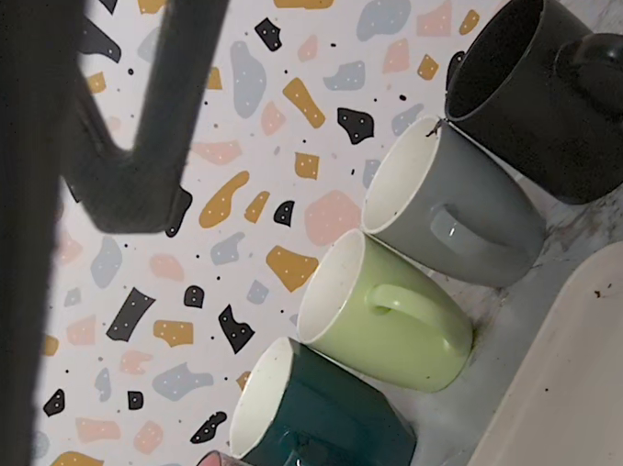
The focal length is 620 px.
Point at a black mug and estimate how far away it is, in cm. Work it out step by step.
Location: (564, 97)
Opposite edges: (513, 167), (607, 34)
Span in the image = sqrt((607 - 513)^2 + (167 - 34)^2) = 163 px
True span ≈ 8.4 cm
Depth = focal length * true span / span in the image = 620 * 8.4 / 163 = 32.0 cm
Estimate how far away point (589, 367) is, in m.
0.320
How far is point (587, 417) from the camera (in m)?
0.308
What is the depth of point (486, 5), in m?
0.643
